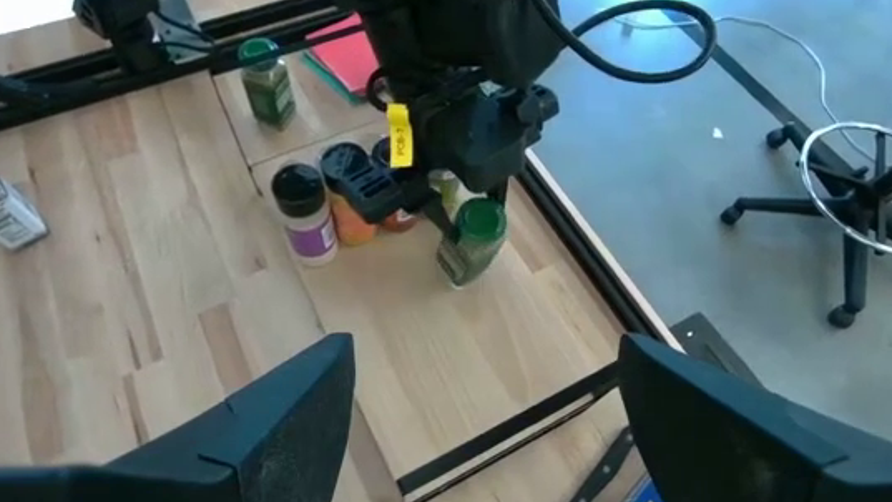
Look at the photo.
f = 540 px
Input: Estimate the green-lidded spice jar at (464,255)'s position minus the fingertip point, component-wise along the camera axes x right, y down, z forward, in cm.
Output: [1.3, -2.6, 38.9]
